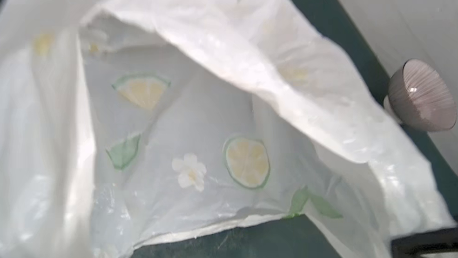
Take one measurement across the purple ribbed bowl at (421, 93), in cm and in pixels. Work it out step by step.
Physical size ≈ 11.1 cm
Edge pixels: (394, 72), (450, 128)
Size in pixels = sqrt((450 - 394)^2 + (128 - 72)^2) = 79 px
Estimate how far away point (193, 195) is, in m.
0.31
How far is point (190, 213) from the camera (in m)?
0.31
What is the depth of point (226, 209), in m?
0.32
